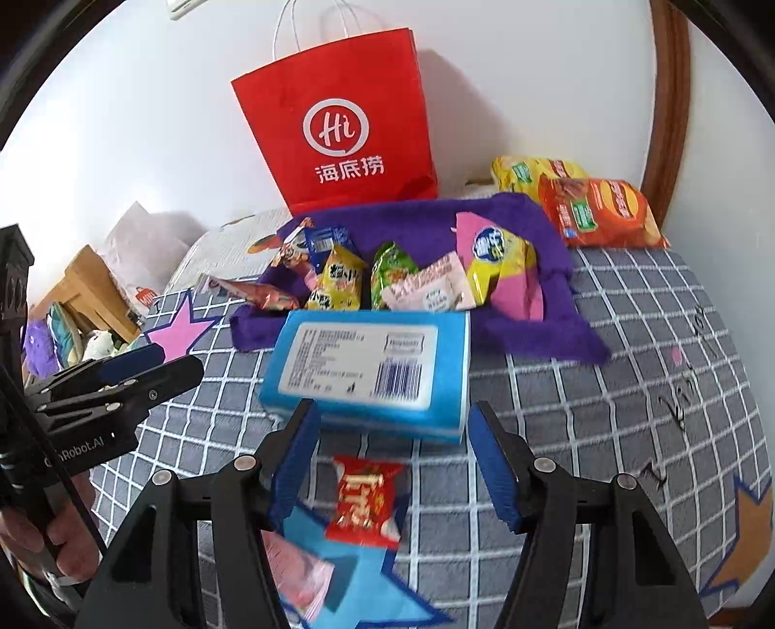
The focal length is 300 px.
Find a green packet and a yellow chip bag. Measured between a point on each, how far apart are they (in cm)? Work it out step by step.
Green packet: pixel (394, 262), depth ≈ 27.9 cm
Yellow chip bag: pixel (337, 289), depth ≈ 28.7 cm
Offset in the image plane ≈ 6.0 cm
Depth offset = 28.7 − 27.9 = 0.8 cm
Total distance = √(offset in the image plane² + depth offset²) = √(6.0² + 0.8²) = 6.1 cm
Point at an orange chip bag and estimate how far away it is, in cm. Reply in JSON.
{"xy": [593, 213], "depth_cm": 29.0}
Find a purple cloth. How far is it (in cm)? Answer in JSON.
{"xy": [418, 226], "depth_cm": 37.2}
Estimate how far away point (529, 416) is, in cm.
21.4
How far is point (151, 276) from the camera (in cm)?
46.5
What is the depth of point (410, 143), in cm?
31.9
